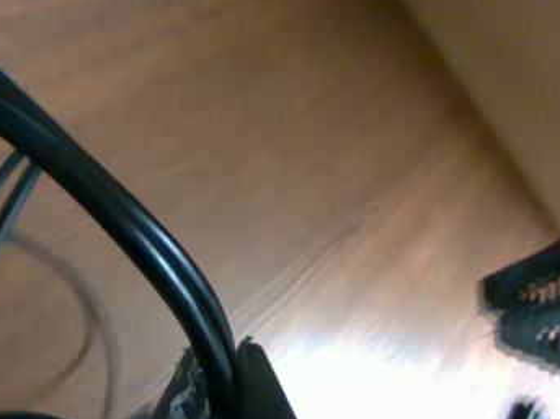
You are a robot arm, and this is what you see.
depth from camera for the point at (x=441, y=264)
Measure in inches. 28.5 inches
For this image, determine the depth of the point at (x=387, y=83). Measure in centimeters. 79.2 centimeters
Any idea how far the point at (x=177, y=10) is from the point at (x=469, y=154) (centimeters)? 51.0 centimeters
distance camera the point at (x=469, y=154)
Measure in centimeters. 85.7 centimeters
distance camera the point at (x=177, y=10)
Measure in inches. 23.6 inches
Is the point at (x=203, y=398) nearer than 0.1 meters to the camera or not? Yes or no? Yes
